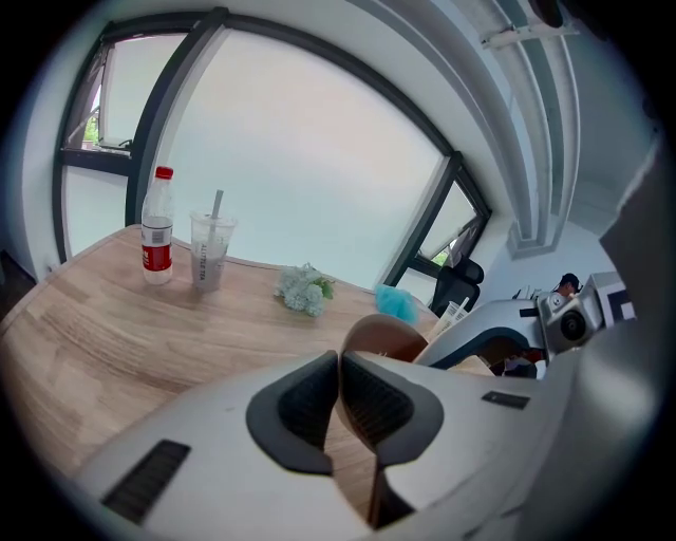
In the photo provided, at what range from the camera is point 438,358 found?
3.37 inches

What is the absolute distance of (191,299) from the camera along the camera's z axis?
0.24m

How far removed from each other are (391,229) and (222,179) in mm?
1027

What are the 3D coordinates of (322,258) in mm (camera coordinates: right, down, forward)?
(-86, -51, 970)

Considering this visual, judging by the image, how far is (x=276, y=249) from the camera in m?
0.84

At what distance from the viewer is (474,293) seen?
3.510ft

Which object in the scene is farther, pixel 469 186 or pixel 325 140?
pixel 469 186

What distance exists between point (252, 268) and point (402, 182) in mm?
985

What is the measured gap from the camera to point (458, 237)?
60.69 inches

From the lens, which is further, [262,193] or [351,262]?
[351,262]

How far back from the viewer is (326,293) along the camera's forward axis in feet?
1.36

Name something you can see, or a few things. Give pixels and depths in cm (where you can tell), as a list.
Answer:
- frosted windows (306, 181)
- cup (209, 253): 24.1 cm

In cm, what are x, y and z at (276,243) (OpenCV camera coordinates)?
(-32.7, -12.5, 82.4)

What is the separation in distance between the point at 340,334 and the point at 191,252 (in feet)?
1.18

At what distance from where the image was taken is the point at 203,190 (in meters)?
0.57

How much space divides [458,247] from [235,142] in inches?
83.41

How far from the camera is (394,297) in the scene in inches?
21.48

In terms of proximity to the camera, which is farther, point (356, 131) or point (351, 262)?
point (351, 262)
